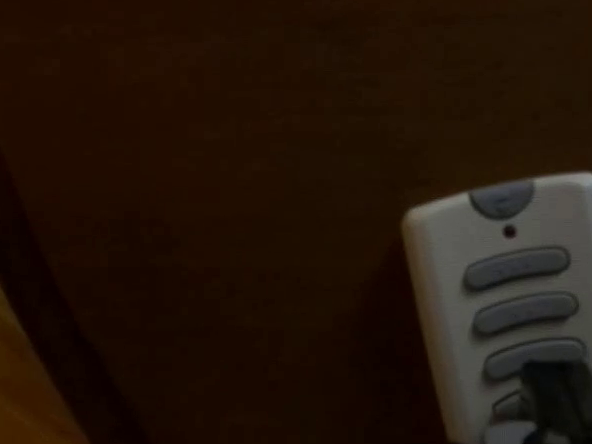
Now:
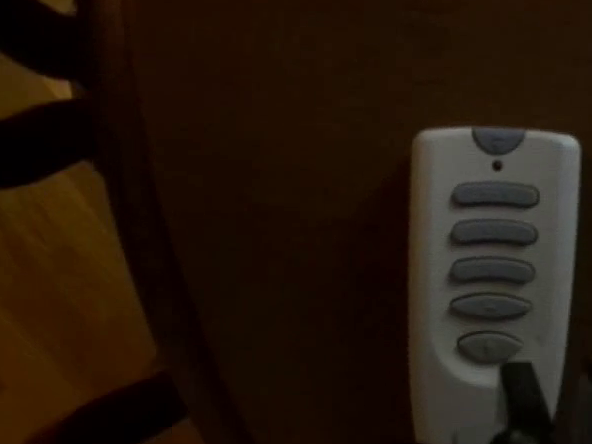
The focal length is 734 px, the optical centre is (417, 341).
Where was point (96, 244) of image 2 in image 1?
hidden
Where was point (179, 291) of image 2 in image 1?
[110, 391]
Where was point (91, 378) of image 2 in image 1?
out of view
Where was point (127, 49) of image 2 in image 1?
out of view
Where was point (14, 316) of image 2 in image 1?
[20, 406]
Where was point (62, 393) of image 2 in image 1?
out of view
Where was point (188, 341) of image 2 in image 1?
out of view
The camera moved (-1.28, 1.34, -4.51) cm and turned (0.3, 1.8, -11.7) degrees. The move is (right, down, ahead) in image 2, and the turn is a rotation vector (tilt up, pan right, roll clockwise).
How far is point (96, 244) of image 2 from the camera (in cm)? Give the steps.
Match in image 1: hidden, so can't triangulate
Depth by eye ≈ 98.0 cm
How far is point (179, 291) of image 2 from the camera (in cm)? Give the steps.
Match in image 1: (110, 391)
Lens distortion: small
With the camera's turn undone = (110, 391) rotated by (-0.3, -1.8, 11.7) degrees = (78, 329)
Disparity in x = 78 - 179 = -101 px
Pixels from centre = 78 - 417 = -339 px
Depth = (focal length · move right - pixels from centre · move ahead) / disparity = (734 · (-1.28) - (-339) · (-4.51)) / (-101) = (-939.52 - 1528.89) / (-101) = -2468.41 / (-101) = 24.4 cm
